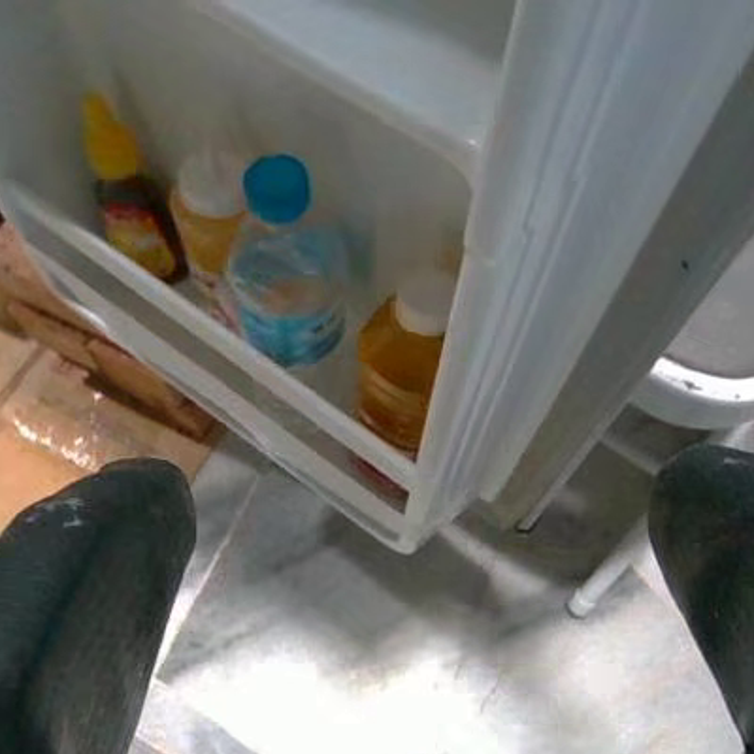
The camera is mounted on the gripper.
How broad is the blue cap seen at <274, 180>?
About 3.1 cm

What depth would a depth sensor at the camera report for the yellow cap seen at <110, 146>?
About 48.9 cm

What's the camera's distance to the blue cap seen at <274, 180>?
About 37.2 cm

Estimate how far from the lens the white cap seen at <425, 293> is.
About 37.6 cm

